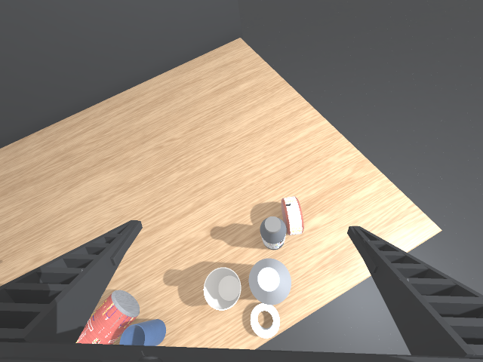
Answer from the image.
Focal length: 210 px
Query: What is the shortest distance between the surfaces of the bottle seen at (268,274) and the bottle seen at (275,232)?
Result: 1.4 inches
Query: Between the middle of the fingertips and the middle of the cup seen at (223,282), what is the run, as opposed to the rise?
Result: 3.7 inches
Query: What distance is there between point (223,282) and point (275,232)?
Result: 7.4 inches
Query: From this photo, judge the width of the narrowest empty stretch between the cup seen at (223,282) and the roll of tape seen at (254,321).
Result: 1.5 inches
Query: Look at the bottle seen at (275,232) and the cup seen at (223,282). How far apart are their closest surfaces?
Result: 3.4 inches
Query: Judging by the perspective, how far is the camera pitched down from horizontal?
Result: 62°
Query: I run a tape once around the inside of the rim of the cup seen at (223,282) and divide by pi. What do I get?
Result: 2.8 inches
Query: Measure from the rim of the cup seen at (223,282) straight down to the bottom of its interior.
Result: 2.7 inches
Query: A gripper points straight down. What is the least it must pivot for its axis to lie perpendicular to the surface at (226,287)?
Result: 0°
